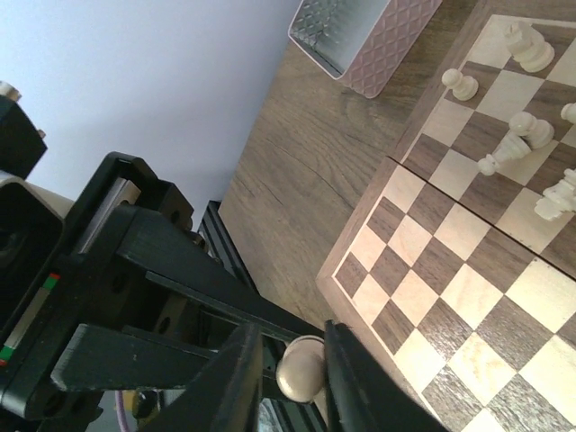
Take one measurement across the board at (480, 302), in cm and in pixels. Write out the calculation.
Actual size ≈ 12.1 cm
Endpoints: (418, 395), (519, 244)
Size in the image = √((519 − 418)² + (395 − 244)²) = 182 px
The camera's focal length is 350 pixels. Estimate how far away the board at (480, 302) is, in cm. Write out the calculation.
Depth = focal length × actual size ÷ size in the image = 350 × 12.1 ÷ 182 = 23.3 cm
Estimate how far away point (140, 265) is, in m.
0.12
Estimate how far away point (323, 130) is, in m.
0.44
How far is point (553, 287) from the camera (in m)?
0.19
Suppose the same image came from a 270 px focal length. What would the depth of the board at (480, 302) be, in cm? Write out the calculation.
Depth = focal length × actual size ÷ size in the image = 270 × 12.1 ÷ 182 = 18.0 cm
